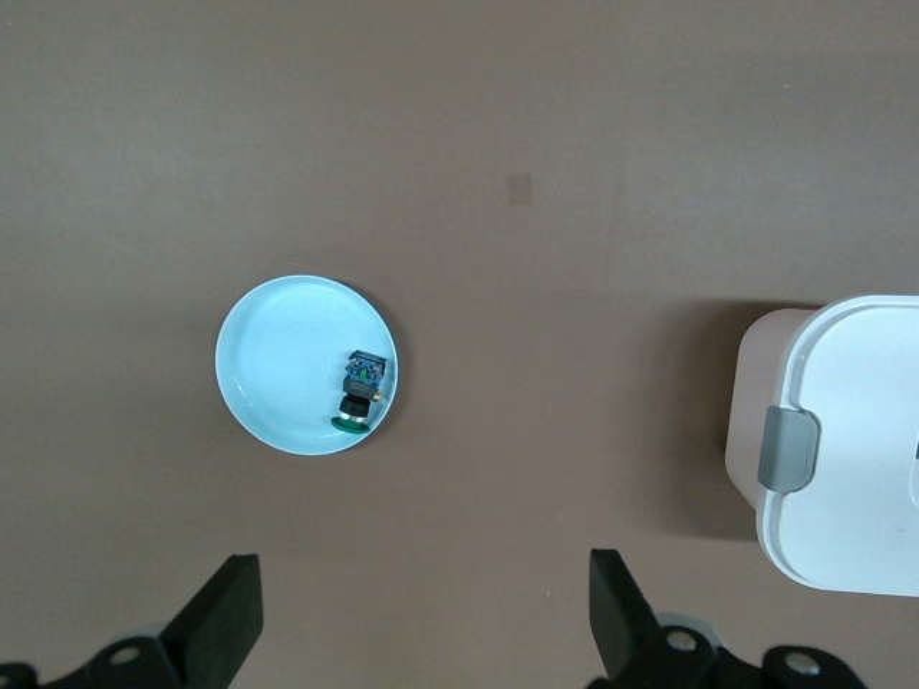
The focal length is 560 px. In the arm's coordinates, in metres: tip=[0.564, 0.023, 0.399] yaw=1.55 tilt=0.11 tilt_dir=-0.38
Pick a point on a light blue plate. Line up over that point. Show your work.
Light blue plate: pixel (282, 366)
Spot straight below the gripper: (469, 335)
Gap right in the image ≈ -0.193 m
Gap up in the image ≈ -0.029 m
Image right, in the arm's axes = (cos(yaw), sin(yaw)) = (cos(1.55), sin(1.55)) = (0.021, 1.000)
Image up, in the arm's axes = (-sin(yaw), cos(yaw)) = (-1.000, 0.021)
Move = gap right × image right + gap up × image up = -0.193 × (0.021, 1.000) + (-0.029) × (-1.000, 0.021) = (0.025, -0.194) m
New position = tip + move = (0.564, 0.023) + (0.025, -0.194) = (0.589, -0.171) m
Length of the move = √(0.025² + (-0.194)²) = 0.196 m
Lined up before moving (within 0.02 m)? 0.196 ≥ 0.02, so no
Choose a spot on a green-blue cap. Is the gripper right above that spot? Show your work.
Green-blue cap: pixel (362, 389)
Spot straight below the gripper: (469, 335)
Gap right in the image ≈ -0.105 m
Gap up in the image ≈ -0.047 m
Image right, in the arm's axes = (cos(yaw), sin(yaw)) = (cos(1.55), sin(1.55)) = (0.021, 1.000)
Image up, in the arm's axes = (-sin(yaw), cos(yaw)) = (-1.000, 0.021)
Move = gap right × image right + gap up × image up = -0.105 × (0.021, 1.000) + (-0.047) × (-1.000, 0.021) = (0.045, -0.106) m
New position = tip + move = (0.564, 0.023) + (0.045, -0.106) = (0.609, -0.083) m
Length of the move = √(0.045² + (-0.106)²) = 0.115 m
Lined up (within 0.02 m)? 0.115 ≥ 0.02, so no
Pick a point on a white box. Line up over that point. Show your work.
White box: pixel (846, 445)
Spot straight below the gripper: (469, 335)
Gap right in the image ≈ 0.283 m
Gap up in the image ≈ -0.060 m
Image right, in the arm's axes = (cos(yaw), sin(yaw)) = (cos(1.55), sin(1.55)) = (0.021, 1.000)
Image up, in the arm's axes = (-sin(yaw), cos(yaw)) = (-1.000, 0.021)
Move = gap right × image right + gap up × image up = 0.283 × (0.021, 1.000) + (-0.060) × (-1.000, 0.021) = (0.066, 0.282) m
New position = tip + move = (0.564, 0.023) + (0.066, 0.282) = (0.630, 0.305) m
Length of the move = √(0.066² + 0.282²) = 0.290 m
Lined up before moving (within 0.02 m)? 0.290 ≥ 0.02, so no
